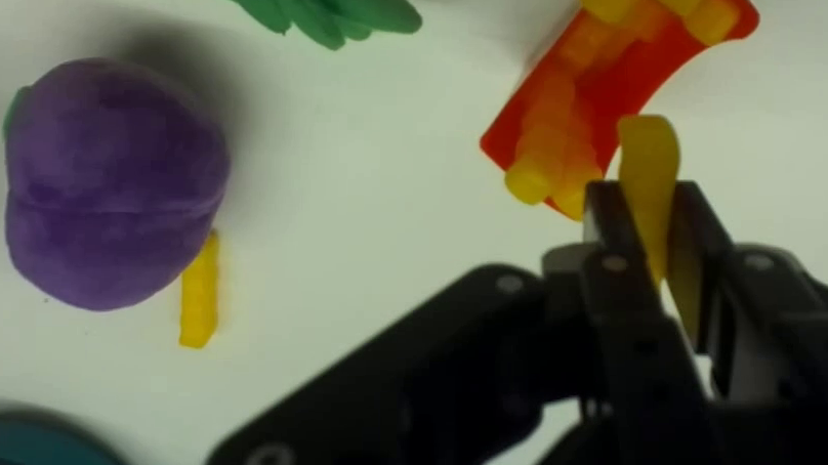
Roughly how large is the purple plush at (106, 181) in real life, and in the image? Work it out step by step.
Physical size ≈ 7.8 cm
Opposite edges: (63, 301), (146, 73)
Apparent size = √((146 - 63)² + (301 - 73)²) = 243 px
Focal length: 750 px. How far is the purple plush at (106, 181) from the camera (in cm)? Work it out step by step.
Distance = focal length × physical size / apparent size = 750 × 7.8 / 243 = 24.1 cm
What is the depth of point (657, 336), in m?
0.100
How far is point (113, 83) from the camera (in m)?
0.232
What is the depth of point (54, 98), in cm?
22.6
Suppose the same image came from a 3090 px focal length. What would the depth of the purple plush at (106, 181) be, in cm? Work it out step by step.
Distance = focal length × physical size / apparent size = 3090 × 7.8 / 243 = 99.2 cm
